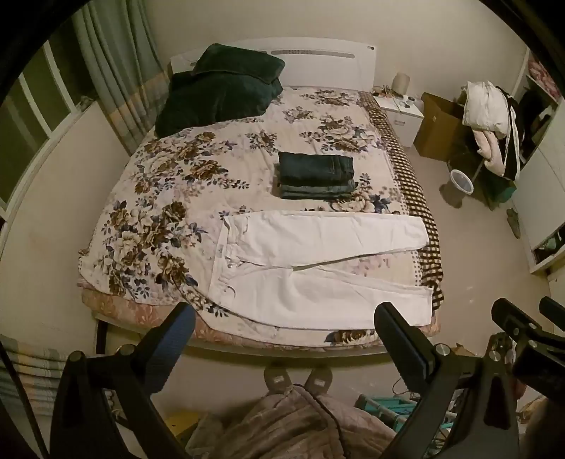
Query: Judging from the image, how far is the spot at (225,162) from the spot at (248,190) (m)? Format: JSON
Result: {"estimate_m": 0.250}
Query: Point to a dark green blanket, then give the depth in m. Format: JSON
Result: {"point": [219, 92], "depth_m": 1.160}
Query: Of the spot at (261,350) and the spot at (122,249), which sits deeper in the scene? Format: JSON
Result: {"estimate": "spot at (122,249)"}
